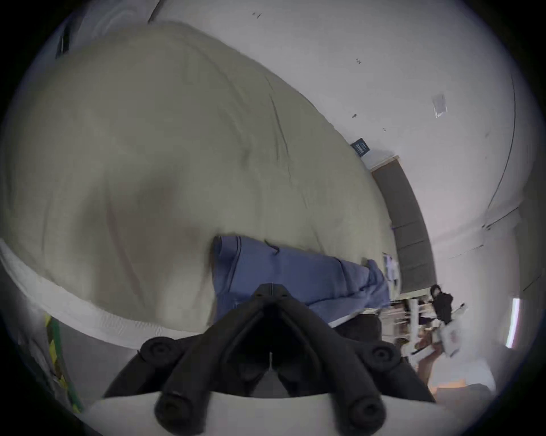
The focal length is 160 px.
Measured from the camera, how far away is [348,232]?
472mm

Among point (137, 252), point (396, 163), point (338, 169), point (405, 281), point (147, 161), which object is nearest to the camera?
point (137, 252)

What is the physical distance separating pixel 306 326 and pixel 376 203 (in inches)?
45.09

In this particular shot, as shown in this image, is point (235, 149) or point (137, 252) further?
point (235, 149)

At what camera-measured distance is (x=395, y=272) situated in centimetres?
80.2

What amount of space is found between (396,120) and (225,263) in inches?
59.98

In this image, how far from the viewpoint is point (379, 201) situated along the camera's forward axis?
3.367 ft

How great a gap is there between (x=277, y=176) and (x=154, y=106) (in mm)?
274

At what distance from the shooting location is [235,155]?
263 mm

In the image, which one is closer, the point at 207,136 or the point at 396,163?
the point at 207,136

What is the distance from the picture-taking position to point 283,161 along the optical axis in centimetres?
35.0

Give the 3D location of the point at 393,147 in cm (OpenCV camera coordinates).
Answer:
(110.2, -66.0, 112.1)

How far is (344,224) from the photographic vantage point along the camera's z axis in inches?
18.42

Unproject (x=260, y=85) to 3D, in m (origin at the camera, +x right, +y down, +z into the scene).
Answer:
(-0.045, -0.482, 0.454)

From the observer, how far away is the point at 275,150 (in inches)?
13.71

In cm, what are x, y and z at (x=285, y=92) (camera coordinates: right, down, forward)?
(5.8, -59.2, 60.3)

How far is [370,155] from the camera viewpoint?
4.112 feet

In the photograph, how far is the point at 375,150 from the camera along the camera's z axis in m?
1.199

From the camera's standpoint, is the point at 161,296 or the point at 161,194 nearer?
the point at 161,296

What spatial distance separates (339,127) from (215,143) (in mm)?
1180

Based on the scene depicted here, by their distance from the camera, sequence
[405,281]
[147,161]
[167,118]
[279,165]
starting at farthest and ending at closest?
[405,281] → [279,165] → [167,118] → [147,161]

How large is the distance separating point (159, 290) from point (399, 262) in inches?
50.20

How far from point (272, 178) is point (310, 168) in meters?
0.179
